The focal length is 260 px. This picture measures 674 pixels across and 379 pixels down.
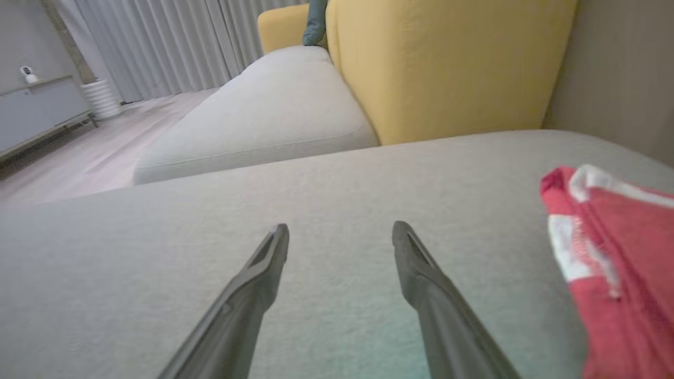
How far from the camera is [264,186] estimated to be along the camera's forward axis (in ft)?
1.008

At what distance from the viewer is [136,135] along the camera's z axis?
200.0 cm

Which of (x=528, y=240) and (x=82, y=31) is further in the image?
(x=82, y=31)

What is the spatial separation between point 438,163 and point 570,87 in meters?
0.357

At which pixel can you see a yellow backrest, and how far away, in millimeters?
(447, 63), 416 millimeters

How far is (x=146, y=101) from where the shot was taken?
3279 millimetres

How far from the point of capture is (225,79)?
3.291 meters

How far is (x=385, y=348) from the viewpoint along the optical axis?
14.4 cm

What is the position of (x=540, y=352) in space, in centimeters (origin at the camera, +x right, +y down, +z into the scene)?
(10.8, 7.6, 13.3)

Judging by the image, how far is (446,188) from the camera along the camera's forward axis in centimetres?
25.6

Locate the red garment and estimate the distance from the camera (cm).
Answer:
[621, 252], 11.4 cm

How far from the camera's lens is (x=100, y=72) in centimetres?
297.1

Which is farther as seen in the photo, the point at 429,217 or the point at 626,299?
the point at 429,217

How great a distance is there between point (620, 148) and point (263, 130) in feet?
1.904

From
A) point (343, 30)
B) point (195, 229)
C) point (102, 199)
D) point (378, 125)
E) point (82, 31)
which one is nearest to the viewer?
point (195, 229)

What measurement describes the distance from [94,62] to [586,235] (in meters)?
4.442

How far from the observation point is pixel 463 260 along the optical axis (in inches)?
7.24

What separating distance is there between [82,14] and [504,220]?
15.070ft

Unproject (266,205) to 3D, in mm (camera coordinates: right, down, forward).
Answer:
(-72, -6, 266)
